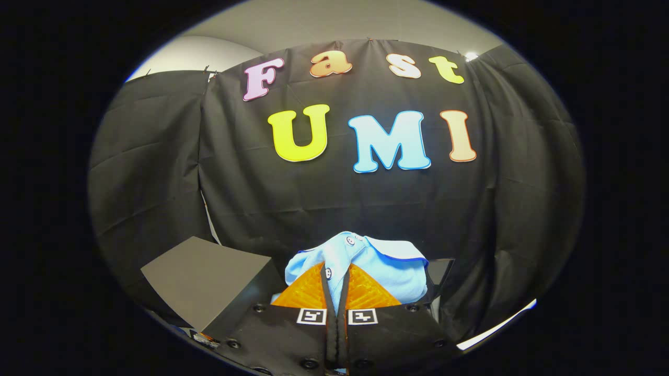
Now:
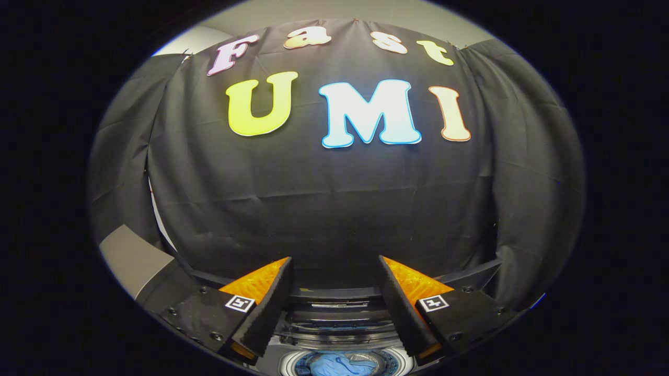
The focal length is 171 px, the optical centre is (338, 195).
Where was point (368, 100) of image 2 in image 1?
[388, 132]
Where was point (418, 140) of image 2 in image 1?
[428, 165]
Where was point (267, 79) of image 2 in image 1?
[304, 111]
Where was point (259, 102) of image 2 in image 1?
[299, 132]
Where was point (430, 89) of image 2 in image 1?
[441, 114]
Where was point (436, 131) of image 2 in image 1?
[445, 154]
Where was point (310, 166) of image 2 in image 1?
[345, 186]
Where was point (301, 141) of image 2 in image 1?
[336, 166]
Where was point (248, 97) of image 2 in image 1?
[289, 127]
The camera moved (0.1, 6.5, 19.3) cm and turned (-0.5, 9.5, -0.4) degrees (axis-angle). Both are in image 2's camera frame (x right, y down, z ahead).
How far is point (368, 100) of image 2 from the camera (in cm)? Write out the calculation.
Same point in image 1: (388, 132)
Lens distortion: too large to triangulate
Depth: about 51.5 cm
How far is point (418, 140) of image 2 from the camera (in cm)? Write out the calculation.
Same point in image 1: (428, 165)
Lens distortion: too large to triangulate
Depth: about 53.5 cm
